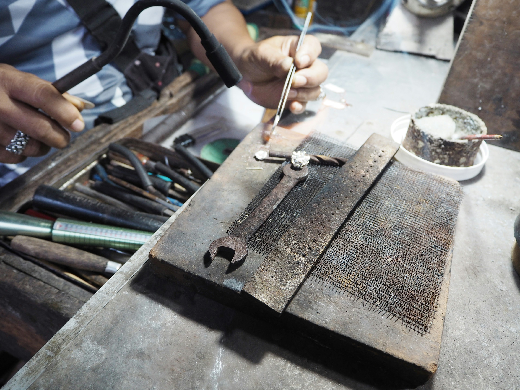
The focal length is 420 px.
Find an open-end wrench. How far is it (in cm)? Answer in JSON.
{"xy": [260, 212], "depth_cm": 42.7}
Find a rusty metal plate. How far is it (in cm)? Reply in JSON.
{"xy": [318, 225], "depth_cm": 40.8}
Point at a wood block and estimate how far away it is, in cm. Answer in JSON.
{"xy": [313, 293], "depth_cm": 38.1}
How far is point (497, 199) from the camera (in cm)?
58.0
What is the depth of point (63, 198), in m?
0.575
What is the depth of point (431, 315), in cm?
37.4
